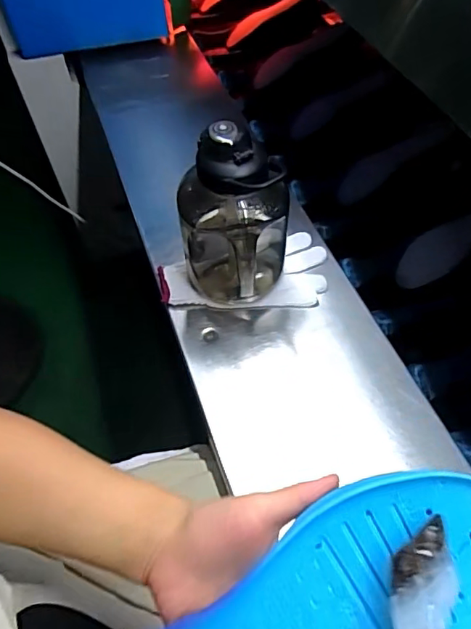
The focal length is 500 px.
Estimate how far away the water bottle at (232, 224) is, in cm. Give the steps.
Endpoints: (231, 119), (231, 306)
Actual size ≈ 21.9 cm
Size in pixels = 306 - 119 = 187 px
Depth = focal length * actual size / size in pixels = 500 * 21.9 / 187 = 58.6 cm
